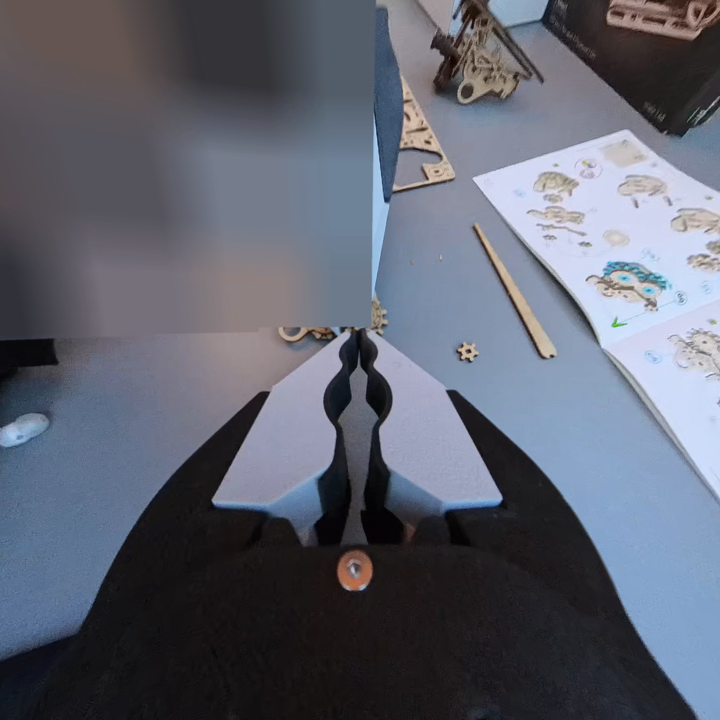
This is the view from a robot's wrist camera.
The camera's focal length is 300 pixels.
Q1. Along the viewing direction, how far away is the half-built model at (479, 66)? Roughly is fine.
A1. 24 cm.

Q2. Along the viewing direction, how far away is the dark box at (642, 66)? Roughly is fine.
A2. 24 cm.

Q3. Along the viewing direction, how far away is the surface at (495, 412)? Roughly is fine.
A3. 16 cm.

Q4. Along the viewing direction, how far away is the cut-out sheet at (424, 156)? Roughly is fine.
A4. 24 cm.

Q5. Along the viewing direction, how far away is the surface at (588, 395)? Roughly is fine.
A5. 17 cm.

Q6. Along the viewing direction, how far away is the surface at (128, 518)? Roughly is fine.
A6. 15 cm.

